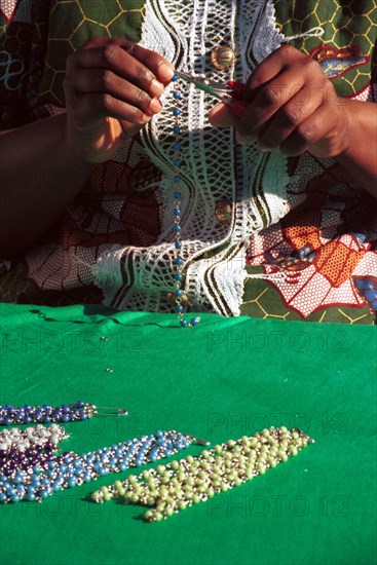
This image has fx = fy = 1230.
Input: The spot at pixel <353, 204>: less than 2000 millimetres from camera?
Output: Yep.
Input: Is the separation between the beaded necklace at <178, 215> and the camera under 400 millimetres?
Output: Nope.
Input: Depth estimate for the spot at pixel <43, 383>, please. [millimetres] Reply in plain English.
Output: Close to 902 millimetres.
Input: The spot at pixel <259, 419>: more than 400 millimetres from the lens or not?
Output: Yep.
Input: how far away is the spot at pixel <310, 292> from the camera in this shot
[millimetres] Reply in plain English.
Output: It's 1036 millimetres away.
